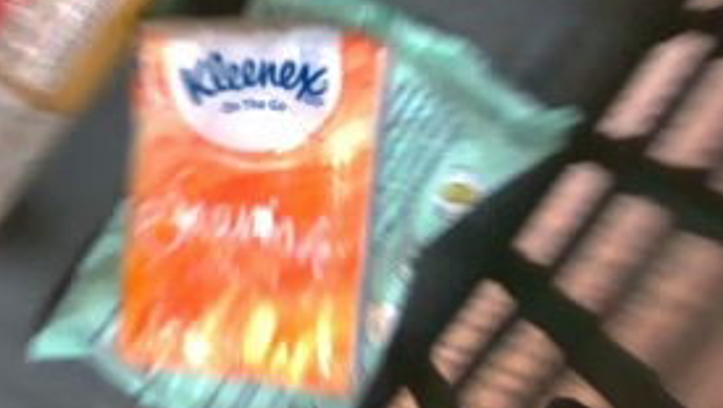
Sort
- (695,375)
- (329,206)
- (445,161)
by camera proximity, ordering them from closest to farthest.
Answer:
(329,206) < (445,161) < (695,375)

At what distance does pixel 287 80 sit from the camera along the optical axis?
0.17 metres

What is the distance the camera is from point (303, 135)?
0.18m

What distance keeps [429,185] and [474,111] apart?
2.1cm

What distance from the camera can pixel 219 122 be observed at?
0.18 metres

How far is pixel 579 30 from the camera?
22.1 cm

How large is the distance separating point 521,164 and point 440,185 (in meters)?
0.02

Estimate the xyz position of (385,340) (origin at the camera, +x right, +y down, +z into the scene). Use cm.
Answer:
(0.5, 3.6, 23.6)

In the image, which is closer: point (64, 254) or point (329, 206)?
point (329, 206)

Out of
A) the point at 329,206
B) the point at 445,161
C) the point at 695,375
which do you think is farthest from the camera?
the point at 695,375

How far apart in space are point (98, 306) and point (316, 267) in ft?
0.22

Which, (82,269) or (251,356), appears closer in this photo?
(251,356)

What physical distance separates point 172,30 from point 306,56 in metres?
0.03

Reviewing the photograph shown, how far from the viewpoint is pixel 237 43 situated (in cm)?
17.4

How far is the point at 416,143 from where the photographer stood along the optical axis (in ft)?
0.68

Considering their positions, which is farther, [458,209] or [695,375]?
[695,375]

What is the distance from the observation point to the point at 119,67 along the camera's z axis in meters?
0.21

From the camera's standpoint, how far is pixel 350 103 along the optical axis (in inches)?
6.99

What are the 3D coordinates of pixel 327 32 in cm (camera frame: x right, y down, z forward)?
(-0.7, -3.5, 17.5)

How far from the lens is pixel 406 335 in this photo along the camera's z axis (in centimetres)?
23.6

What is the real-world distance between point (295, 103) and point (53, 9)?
5.5cm

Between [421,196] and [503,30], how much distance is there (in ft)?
0.16

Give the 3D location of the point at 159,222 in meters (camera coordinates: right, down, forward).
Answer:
(-0.044, 0.004, 0.181)
